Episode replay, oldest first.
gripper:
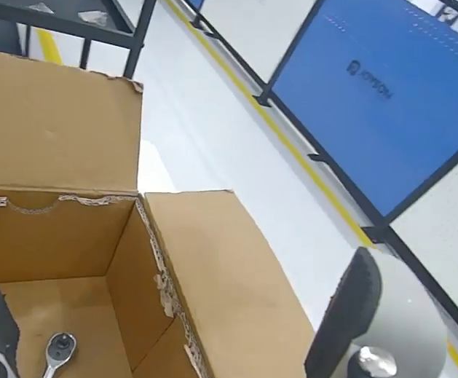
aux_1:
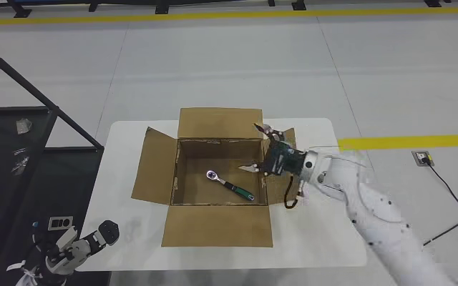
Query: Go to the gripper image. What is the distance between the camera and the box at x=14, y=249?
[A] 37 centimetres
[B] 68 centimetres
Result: A
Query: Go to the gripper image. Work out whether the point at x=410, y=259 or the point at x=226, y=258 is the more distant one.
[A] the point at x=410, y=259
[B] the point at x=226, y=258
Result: A
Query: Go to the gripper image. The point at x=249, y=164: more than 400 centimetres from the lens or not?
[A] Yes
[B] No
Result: B
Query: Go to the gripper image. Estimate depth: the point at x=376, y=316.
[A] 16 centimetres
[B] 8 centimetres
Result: B
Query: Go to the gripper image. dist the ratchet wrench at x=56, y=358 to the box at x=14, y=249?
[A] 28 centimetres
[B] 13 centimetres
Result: B
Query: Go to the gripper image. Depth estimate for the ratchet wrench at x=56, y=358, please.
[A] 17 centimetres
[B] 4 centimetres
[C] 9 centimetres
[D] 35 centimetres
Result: D
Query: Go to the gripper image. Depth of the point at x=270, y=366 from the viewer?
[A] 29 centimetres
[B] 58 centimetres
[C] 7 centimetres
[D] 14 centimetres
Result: A
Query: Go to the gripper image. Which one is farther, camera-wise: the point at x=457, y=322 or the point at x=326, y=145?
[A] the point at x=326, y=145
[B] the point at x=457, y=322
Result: A
